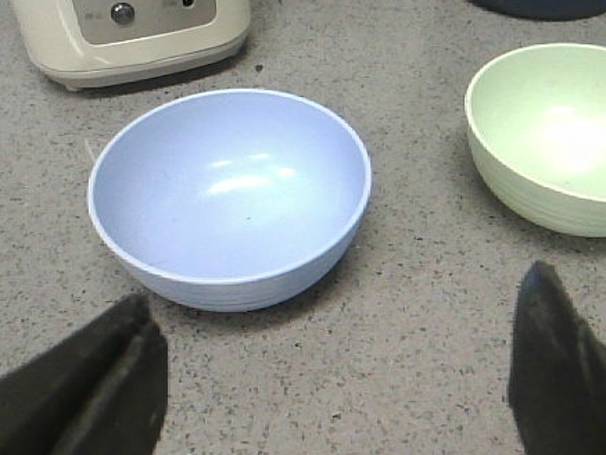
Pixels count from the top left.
Compute the norm of the vector from the point at (208, 115) to the point at (426, 411).
A. 8.9 cm
B. 19.3 cm
B.
Seen from the camera, which is farther off, the point at (515, 29) or the point at (426, 411)?
A. the point at (426, 411)
B. the point at (515, 29)
B.
Between the point at (307, 422) and the point at (423, 167), what's the distance?
A. 8.5 cm
B. 17.6 cm
B.
